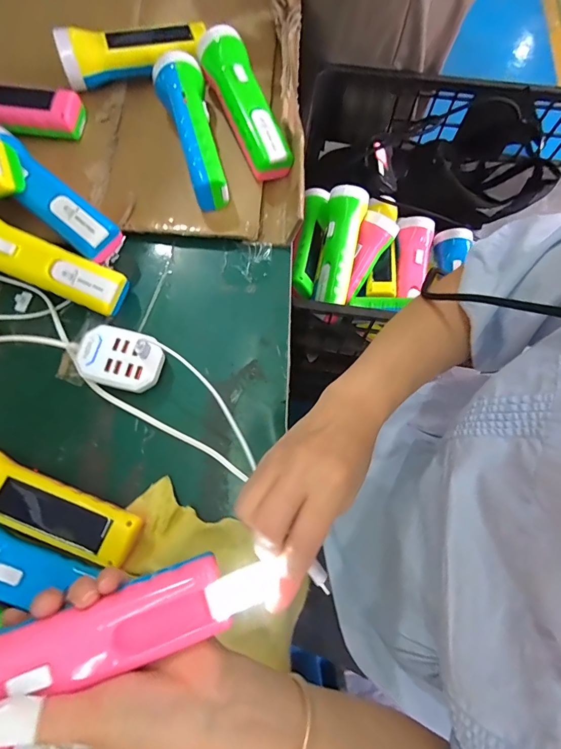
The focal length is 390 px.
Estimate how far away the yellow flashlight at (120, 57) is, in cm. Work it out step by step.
Edge pixels: (53, 37), (205, 32)
Physical span ~ 17.0 cm
Apparent span = sqrt((205 - 53)**2 + (37 - 32)**2) = 152 px
Distance = focal length * physical span / apparent span = 390 * 17.0 / 152 = 43.6 cm
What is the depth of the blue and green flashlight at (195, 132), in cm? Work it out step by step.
Edge pixels: (169, 53), (221, 210)
Physical span ~ 17.3 cm
Apparent span = sqrt((221 - 169)**2 + (210 - 53)**2) = 165 px
Distance = focal length * physical span / apparent span = 390 * 17.3 / 165 = 40.9 cm
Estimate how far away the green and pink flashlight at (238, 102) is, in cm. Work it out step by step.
Edge pixels: (209, 27), (276, 179)
Physical span ~ 18.0 cm
Apparent span = sqrt((276 - 209)**2 + (179 - 27)**2) = 166 px
Distance = focal length * physical span / apparent span = 390 * 18.0 / 166 = 42.3 cm
